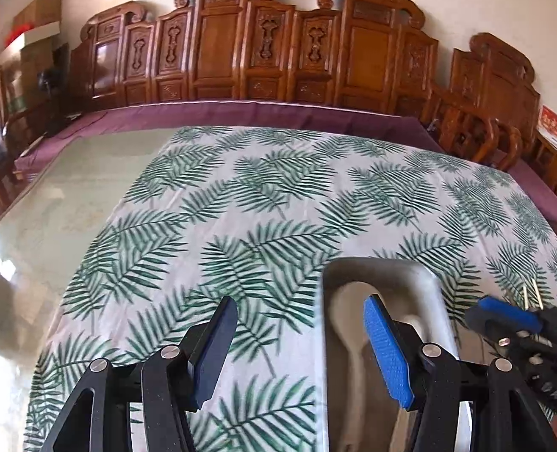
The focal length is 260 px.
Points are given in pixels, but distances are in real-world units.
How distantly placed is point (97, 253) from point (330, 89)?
112.6 cm

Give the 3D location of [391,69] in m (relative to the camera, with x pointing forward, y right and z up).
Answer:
(0.976, 0.507, 0.741)

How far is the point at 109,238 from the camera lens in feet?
1.053

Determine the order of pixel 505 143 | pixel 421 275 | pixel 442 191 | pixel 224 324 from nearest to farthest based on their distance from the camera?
1. pixel 224 324
2. pixel 421 275
3. pixel 442 191
4. pixel 505 143

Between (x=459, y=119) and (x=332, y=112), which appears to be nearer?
(x=459, y=119)

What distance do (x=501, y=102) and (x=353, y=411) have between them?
63.52 inches

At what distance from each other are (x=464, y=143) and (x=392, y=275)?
2.677 ft

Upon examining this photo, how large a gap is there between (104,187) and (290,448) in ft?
1.623

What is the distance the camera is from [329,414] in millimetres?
165

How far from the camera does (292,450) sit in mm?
157

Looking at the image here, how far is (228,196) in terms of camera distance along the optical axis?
393mm

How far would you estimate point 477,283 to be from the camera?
0.281 m

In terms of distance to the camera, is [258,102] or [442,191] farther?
[258,102]

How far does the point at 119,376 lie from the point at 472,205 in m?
0.575

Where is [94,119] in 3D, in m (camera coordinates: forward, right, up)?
(1.041, -0.984, 0.564)

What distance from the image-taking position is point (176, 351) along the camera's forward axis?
75mm

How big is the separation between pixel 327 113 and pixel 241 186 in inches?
29.45

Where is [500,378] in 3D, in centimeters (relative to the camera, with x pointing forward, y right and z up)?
(4.7, 6.6, -4.7)

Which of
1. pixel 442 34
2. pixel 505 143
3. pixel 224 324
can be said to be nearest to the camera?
pixel 224 324

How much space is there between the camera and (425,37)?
0.853m

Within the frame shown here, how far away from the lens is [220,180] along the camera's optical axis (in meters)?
0.424

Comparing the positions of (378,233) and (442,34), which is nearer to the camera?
(378,233)

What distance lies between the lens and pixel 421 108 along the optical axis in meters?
1.043
